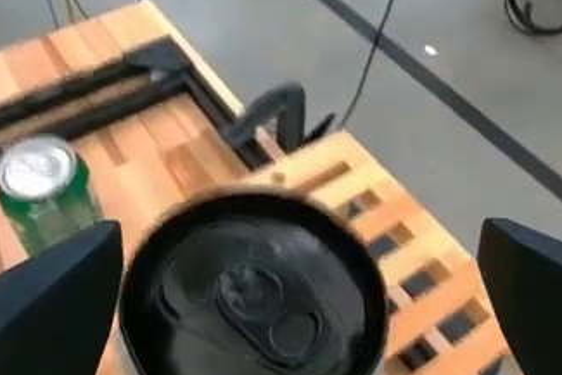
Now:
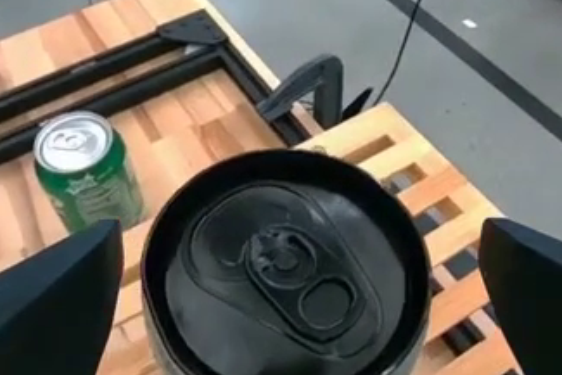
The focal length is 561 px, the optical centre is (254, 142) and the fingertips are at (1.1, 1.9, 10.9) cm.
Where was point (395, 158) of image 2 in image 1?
[351, 183]
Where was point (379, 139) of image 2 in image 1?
[337, 165]
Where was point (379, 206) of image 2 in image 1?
[337, 239]
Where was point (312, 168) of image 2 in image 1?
[274, 204]
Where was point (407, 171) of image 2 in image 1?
[363, 197]
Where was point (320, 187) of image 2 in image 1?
[283, 221]
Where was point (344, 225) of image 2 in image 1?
[307, 259]
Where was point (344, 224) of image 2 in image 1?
[306, 259]
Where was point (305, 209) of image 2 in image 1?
[269, 245]
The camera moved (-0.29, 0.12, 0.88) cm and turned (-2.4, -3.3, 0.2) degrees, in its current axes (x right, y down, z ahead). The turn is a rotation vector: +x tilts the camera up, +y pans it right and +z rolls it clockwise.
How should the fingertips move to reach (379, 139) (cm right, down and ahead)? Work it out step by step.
Match in image 1: (337, 165)
Lens distortion: small
With the camera's turn undone = (337, 165) rotated by (2.4, 3.3, -0.2) degrees = (370, 141)
Shift in x = 370 − 379 = -9 px, too small to triangulate
Estimated depth ≈ 32.4 cm
Right of the camera = (x − centre x) × depth ÷ focal length = (379 − 254) × 32.4 ÷ 561 = 7.2 cm
Down from the camera = (y − centre y) × depth ÷ focal length = (139 − 142) × 32.4 ÷ 561 = -0.2 cm
Offset = (right, down, depth) − fingertips = (7.2, -0.2, 32.4) − (1.1, 1.9, 10.9) = (6.1, -2.1, 21.5) cm
Between the fingers? no
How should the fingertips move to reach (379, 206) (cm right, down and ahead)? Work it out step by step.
Match in image 1: (337, 239)
Lens distortion: small
With the camera's turn undone = (337, 239) rotated by (2.4, 3.3, -0.2) degrees = (370, 215)
Shift in x = 370 − 379 = -9 px, too small to triangulate
Estimated depth ≈ 11.8 cm
Right of the camera = (x − centre x) × depth ÷ focal length = (379 − 254) × 11.8 ÷ 561 = 2.6 cm
Down from the camera = (y − centre y) × depth ÷ focal length = (206 − 142) × 11.8 ÷ 561 = 1.3 cm
Offset = (right, down, depth) − fingertips = (2.6, 1.3, 11.8) − (1.1, 1.9, 10.9) = (1.5, -0.6, 0.9) cm
Between the fingers? maybe
